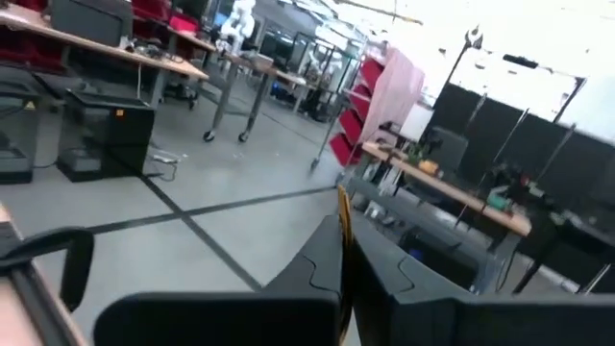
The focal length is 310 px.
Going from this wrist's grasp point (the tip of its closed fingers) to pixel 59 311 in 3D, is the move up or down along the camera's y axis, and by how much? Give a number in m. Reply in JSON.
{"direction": "down", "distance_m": 0.128}

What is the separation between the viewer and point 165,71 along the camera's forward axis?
2.765 m

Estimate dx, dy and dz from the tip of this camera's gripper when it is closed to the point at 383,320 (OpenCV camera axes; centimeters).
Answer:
(0.4, 1.0, -4.9)

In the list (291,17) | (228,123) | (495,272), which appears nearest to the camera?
(495,272)

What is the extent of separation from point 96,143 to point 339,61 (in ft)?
13.084

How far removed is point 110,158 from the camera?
194.2cm

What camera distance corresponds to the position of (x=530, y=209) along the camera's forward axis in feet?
7.037

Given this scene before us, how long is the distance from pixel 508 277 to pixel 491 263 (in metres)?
0.645

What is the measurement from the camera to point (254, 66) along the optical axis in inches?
131.75

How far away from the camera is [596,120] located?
3007mm

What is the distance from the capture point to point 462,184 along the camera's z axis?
2.258 meters

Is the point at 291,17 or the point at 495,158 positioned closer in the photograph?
the point at 495,158

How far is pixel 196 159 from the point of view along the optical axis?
278.3cm

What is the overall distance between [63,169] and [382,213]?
231.8cm

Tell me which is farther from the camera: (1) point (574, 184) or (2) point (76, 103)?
(1) point (574, 184)

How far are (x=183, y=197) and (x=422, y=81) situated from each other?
110.60 inches

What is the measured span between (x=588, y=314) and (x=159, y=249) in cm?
182.1

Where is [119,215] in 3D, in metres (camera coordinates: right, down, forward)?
(-1.064, 0.225, 1.719)

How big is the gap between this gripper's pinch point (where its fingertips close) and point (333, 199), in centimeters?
316.3

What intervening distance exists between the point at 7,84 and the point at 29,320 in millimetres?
1656

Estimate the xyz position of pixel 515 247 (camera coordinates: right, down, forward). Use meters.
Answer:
(1.309, 0.459, 1.961)

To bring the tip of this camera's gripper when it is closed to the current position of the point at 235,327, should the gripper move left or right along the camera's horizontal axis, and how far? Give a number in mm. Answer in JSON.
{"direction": "left", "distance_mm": 19}

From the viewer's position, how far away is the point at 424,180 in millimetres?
2076

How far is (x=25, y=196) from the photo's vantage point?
1.558 metres

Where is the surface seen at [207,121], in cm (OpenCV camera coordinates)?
(-130.5, -68.3, 392.2)

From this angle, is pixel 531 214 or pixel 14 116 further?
pixel 531 214

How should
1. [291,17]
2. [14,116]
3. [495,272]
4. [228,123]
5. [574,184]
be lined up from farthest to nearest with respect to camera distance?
[291,17] > [228,123] > [574,184] > [495,272] > [14,116]
